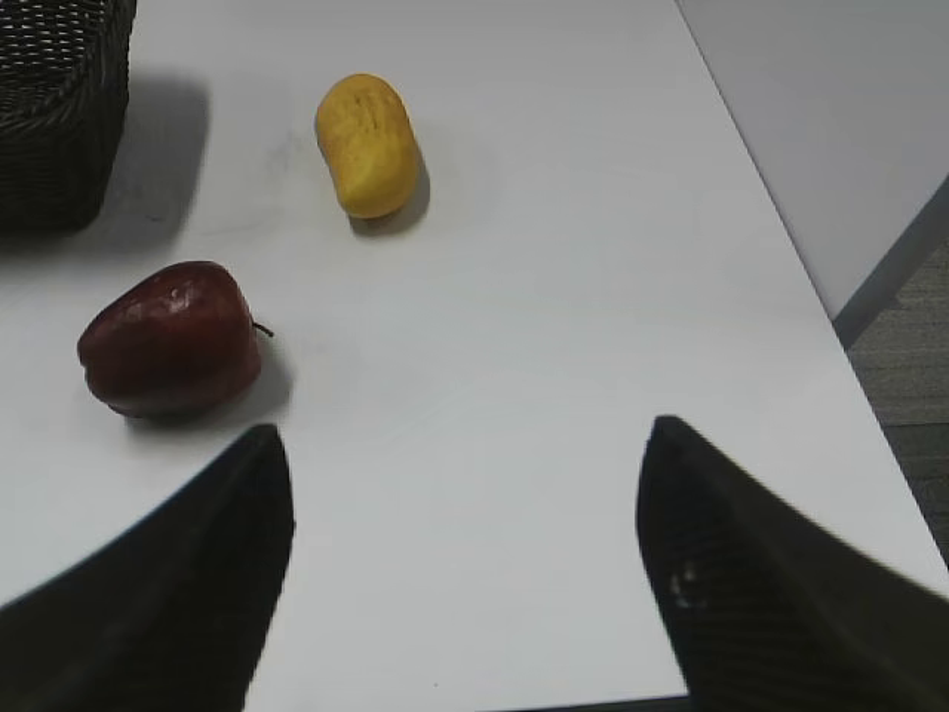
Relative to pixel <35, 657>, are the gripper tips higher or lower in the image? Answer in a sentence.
In the image, the gripper tips appear higher than pixel <35, 657>.
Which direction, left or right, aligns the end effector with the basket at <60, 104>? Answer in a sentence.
Relative to my fingers, the basket at <60, 104> is on my left.
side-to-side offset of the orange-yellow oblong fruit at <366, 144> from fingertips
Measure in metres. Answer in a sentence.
With respect to the gripper tips, the lateral displacement of the orange-yellow oblong fruit at <366, 144> is 0.056 m left.
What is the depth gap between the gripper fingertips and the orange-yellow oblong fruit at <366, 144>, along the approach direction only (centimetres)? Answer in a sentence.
Moving straight along its axis, the tool tip reaches the level of the orange-yellow oblong fruit at <366, 144> after 35.2 cm.
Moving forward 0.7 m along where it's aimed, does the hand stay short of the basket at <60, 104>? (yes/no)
No.
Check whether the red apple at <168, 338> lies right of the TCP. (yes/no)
No.
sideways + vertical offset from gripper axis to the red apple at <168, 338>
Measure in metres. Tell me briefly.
It's 0.135 m left and 0.070 m down.
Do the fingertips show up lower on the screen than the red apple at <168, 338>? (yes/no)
Yes.
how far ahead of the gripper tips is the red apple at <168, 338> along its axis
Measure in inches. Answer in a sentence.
The approach depth from the fingertips to the red apple at <168, 338> is about 8.2 in.
